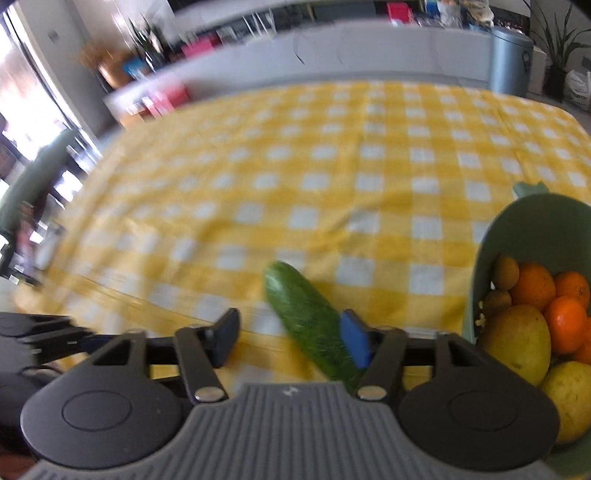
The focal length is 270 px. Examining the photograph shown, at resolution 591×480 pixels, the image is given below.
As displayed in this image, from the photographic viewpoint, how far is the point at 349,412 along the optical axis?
0.155ft

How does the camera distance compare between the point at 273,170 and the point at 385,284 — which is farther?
the point at 273,170

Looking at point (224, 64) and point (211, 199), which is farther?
point (224, 64)

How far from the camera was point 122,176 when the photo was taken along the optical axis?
18.03 inches

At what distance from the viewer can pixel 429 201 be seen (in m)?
0.251

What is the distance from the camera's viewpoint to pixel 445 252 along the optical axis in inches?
8.56

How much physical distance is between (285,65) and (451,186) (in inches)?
62.14

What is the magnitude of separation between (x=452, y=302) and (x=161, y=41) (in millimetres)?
2485

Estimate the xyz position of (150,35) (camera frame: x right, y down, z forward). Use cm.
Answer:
(-111.6, -167.0, 147.0)

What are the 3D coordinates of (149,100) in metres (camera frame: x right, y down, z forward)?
(-1.061, -1.100, 1.645)

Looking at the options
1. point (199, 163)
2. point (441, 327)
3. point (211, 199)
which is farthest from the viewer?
point (199, 163)

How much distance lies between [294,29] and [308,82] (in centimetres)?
37.0

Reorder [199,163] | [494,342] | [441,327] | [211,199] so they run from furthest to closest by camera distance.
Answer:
[199,163]
[211,199]
[441,327]
[494,342]

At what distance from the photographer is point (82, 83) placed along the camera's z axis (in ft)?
5.554

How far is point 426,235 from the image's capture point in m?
0.231

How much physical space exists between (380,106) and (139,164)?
44.6cm

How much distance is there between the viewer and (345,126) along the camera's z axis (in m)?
0.355

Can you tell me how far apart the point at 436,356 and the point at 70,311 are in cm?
42.2

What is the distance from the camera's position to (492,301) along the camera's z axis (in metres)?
0.162

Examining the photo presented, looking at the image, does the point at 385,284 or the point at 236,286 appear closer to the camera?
the point at 385,284

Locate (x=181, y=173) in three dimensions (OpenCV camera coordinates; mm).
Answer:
(-169, -114, 389)

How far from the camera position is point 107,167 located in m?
0.515

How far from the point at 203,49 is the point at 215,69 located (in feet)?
0.795
